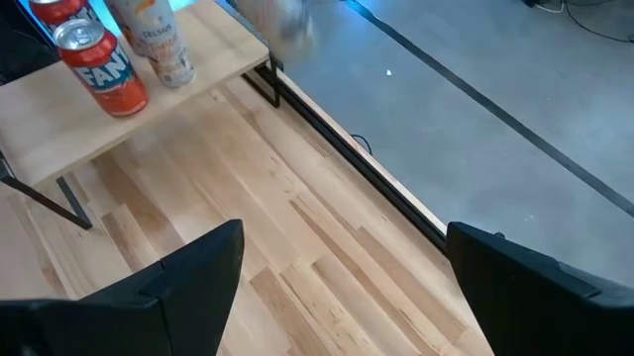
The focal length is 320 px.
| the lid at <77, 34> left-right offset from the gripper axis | Left by 300 millimeters |
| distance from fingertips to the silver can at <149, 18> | 422 millimeters |
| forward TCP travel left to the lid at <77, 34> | 312 millimeters |
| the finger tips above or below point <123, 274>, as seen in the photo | Above |
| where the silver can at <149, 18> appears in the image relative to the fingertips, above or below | Above |
